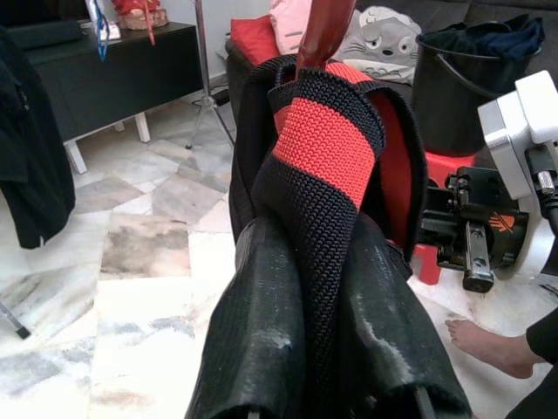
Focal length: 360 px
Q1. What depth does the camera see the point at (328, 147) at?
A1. About 6.7 centimeters.

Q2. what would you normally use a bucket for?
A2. holding or carrying things like water or laundry

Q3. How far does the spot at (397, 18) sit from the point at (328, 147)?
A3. ~159.5 centimeters

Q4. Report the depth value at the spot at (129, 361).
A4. Maybe 94.3 centimeters.

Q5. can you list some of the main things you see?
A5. striped strap, gripper fingers, black bucket, low cabinet, bare foot, tiled floor

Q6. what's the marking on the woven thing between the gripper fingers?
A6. a wide red band on black

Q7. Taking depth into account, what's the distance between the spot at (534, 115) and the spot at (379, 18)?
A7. Estimated: 150.2 centimeters.

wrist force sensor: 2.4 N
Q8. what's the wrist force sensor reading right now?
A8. the wrist force sensor reads 2.4 N.

